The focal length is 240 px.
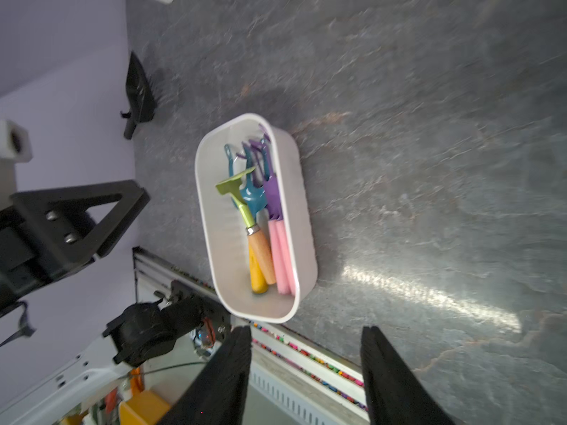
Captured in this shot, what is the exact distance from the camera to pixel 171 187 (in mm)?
549

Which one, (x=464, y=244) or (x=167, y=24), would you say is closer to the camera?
(x=464, y=244)

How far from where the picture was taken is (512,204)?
195mm

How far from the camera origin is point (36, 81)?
521 millimetres

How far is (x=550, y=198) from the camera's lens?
0.589ft

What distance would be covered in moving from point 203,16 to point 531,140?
49.3cm

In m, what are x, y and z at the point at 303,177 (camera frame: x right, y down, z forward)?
(0.030, -0.045, 0.328)

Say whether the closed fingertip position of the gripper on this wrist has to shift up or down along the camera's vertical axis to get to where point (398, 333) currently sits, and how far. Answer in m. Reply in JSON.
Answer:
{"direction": "down", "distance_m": 0.084}

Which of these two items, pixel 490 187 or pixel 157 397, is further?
pixel 157 397

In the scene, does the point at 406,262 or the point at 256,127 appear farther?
the point at 256,127

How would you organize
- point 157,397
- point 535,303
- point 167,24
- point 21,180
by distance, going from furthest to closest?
point 157,397, point 21,180, point 167,24, point 535,303

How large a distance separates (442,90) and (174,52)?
49.0cm

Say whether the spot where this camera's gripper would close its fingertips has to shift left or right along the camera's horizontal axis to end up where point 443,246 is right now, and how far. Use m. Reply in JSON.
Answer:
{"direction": "right", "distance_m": 0.156}

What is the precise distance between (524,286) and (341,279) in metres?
0.181

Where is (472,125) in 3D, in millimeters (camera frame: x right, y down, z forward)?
(177, -76, 206)

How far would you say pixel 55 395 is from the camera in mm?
363

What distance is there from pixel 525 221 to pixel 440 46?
0.170 meters

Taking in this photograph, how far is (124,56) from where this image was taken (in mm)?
612

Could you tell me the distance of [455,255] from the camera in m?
0.227

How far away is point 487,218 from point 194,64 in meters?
0.503

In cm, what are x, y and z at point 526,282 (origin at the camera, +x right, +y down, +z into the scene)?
(21.7, 5.8, 19.6)

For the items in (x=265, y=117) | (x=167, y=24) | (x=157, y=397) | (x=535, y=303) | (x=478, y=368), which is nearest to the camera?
(x=535, y=303)

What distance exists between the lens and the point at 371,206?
0.274 meters

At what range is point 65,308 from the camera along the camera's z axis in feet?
2.041

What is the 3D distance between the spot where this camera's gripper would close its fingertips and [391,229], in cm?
20.5

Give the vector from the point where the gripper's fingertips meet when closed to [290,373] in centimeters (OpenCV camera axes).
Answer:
(0.5, 19.3, 29.4)

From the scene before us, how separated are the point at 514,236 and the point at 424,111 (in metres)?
0.136
